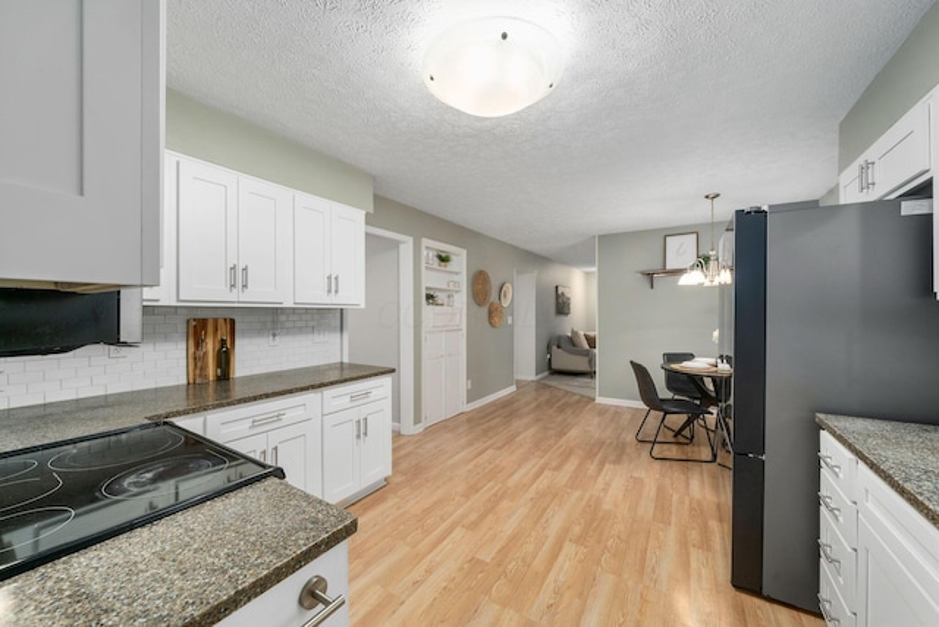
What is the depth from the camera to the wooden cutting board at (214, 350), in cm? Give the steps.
Edge pixels: (210, 317), (210, 381)
Real span across the line of sight ≈ 38.3 cm
Span in pixels = 381 - 317 = 64 px
Focal length ≈ 380 px
Distance = focal length · real span / span in pixels = 380 · 38.3 / 64 = 227.4 cm
